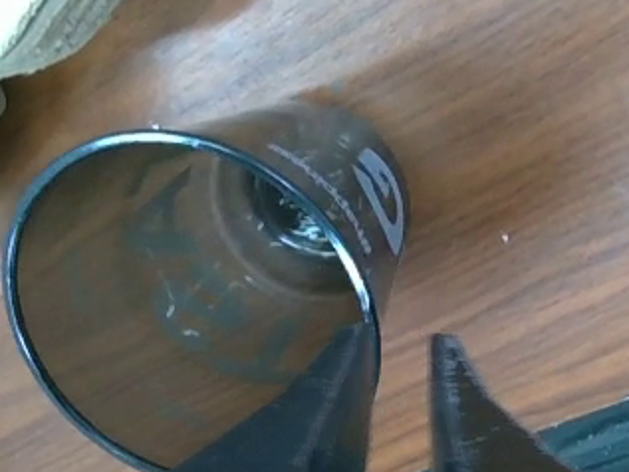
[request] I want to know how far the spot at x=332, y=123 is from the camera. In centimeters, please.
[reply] 22.2
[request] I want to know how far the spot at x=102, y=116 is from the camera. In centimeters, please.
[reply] 27.5
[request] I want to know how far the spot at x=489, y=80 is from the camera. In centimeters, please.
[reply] 22.6
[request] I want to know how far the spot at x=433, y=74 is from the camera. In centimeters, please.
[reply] 23.1
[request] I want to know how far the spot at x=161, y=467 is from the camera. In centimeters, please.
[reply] 19.1
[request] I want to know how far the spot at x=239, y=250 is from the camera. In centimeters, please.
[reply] 25.3
